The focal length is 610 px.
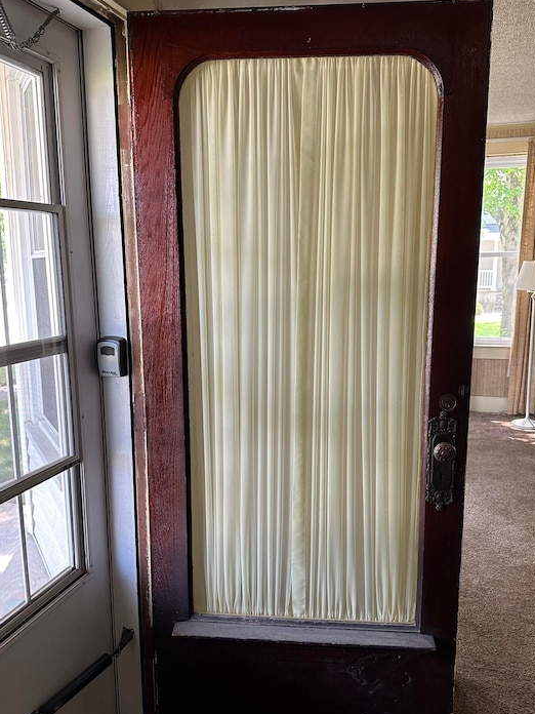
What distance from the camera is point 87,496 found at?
5.22 feet

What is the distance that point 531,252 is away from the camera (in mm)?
5316

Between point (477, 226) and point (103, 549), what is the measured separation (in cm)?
128

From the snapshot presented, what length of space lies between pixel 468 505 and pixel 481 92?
2.62m

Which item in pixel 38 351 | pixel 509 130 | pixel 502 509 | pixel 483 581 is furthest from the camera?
pixel 509 130

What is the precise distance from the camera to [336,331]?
5.21 ft

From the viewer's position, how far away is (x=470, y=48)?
4.66ft

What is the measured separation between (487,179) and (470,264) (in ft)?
15.2

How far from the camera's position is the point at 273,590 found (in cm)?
170

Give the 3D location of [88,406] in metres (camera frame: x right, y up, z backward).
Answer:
(-0.47, -0.13, -1.59)

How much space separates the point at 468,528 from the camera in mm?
3187

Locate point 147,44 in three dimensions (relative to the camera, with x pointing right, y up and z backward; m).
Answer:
(-0.29, 0.74, -1.47)

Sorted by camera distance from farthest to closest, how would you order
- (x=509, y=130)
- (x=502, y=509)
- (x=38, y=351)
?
(x=509, y=130) > (x=502, y=509) > (x=38, y=351)

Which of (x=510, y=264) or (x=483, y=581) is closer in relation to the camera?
(x=483, y=581)

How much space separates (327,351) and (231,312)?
271 millimetres

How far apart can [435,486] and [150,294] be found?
88 centimetres

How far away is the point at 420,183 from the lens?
1515mm

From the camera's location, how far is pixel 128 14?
4.80 ft

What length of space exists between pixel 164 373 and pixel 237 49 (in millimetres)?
803

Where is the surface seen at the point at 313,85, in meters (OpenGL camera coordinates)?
(0.11, 0.65, -1.50)

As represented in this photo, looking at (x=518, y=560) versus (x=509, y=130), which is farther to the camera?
(x=509, y=130)

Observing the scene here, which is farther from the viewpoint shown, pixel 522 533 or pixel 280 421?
pixel 522 533

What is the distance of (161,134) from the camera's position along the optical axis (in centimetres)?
150
